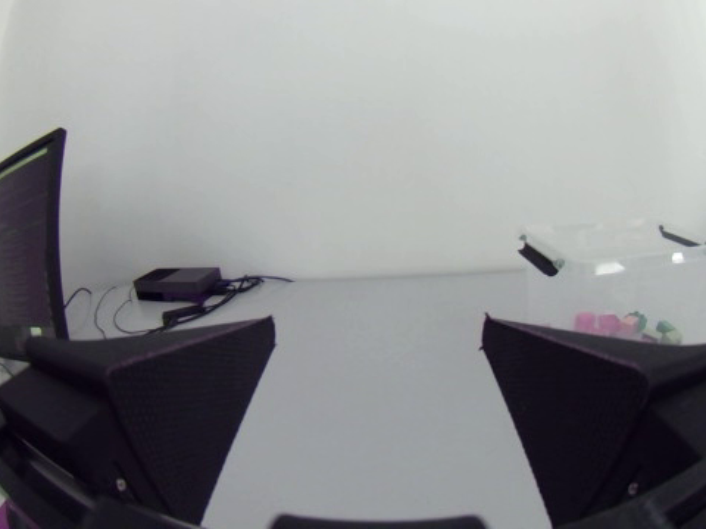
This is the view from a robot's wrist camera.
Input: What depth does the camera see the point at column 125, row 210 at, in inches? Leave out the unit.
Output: 34.8
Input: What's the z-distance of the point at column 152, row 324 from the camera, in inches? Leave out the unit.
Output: 25.3
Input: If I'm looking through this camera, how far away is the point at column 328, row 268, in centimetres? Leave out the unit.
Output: 82.9
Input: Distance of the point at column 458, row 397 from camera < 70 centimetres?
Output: Yep
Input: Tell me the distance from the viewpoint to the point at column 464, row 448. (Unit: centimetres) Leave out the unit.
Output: 29.2
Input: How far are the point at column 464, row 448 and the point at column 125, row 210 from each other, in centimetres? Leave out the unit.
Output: 108.7
